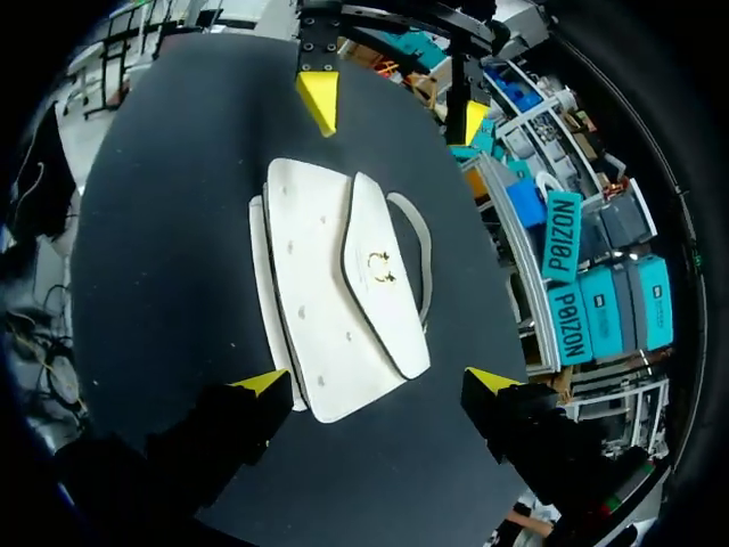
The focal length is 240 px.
Question: Please report the distance between the lens and the spot at column 330, row 307. Report lengths in mm.
Answer: 163 millimeters.

Question: From this vantage point, how far off is the spot at column 391, row 164 in mm?
Answer: 357 millimeters.

Question: Is the spot at column 483, row 242 more than 790 millimeters from where the picture was taken?
Answer: No.

Question: Is the spot at column 488, row 149 nearer than 1000 millimeters to the camera or not?
Answer: No.

